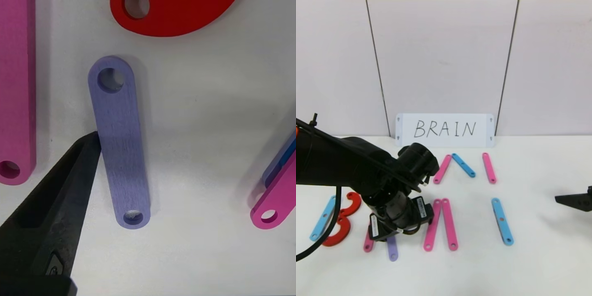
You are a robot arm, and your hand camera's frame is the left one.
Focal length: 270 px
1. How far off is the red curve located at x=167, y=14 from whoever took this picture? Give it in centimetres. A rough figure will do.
about 10 cm
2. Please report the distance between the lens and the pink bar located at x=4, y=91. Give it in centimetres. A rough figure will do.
about 10 cm
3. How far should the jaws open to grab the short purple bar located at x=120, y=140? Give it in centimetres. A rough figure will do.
about 2 cm
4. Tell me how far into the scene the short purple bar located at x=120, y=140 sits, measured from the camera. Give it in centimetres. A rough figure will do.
about 12 cm
